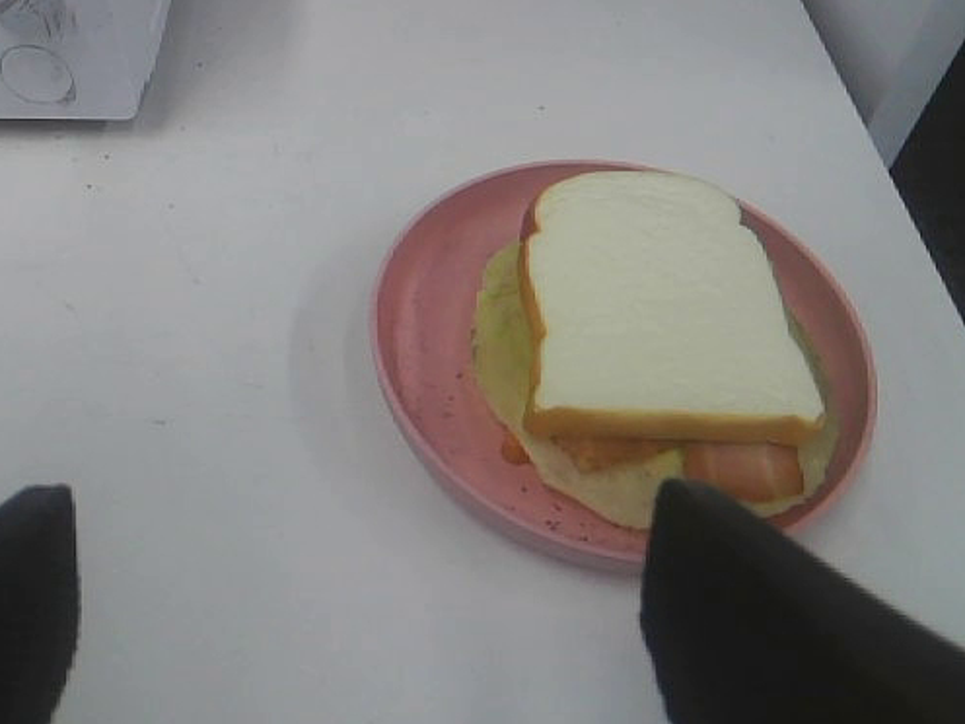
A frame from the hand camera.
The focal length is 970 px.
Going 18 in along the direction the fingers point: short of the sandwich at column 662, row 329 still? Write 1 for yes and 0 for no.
0
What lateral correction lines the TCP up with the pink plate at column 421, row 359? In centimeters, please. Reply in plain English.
Measured sideways from the fingers, the position of the pink plate at column 421, row 359 is 3.2 cm to the right.
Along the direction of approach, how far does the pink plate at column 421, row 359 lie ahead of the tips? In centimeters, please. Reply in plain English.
The approach-axis offset between the TCP and the pink plate at column 421, row 359 is 28.7 cm.
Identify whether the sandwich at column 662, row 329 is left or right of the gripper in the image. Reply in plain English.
In this image, the sandwich at column 662, row 329 sits on the gripper's right.
